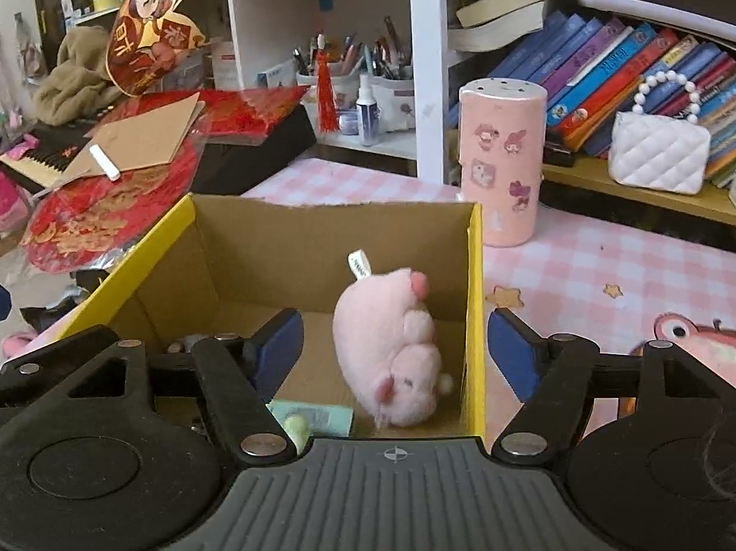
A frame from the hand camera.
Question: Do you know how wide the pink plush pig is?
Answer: 6.5 cm

